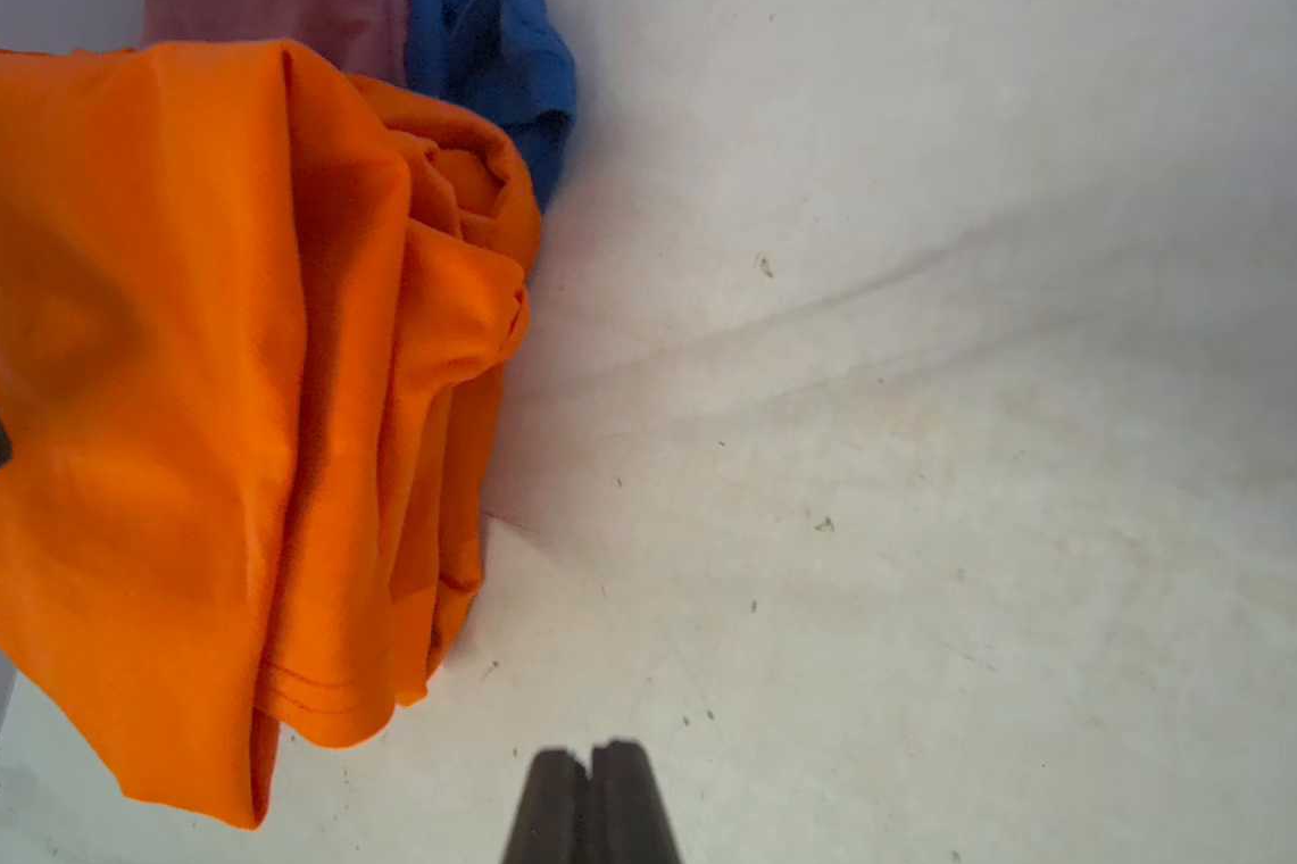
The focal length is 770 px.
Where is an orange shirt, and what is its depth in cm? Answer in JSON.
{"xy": [226, 242], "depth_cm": 17.1}
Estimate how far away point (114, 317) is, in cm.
20.5
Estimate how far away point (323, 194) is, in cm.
18.0
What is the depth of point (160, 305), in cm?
19.6
